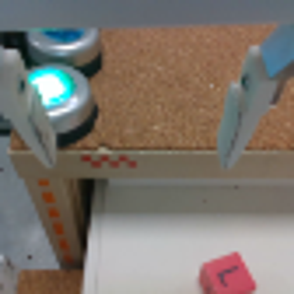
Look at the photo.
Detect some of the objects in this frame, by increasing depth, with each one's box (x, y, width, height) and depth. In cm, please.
- silver round push light: [28, 63, 70, 84], 29.7 cm
- silver round push light: [28, 28, 74, 49], 33.6 cm
- red letter block: [200, 252, 56, 42], 34.0 cm

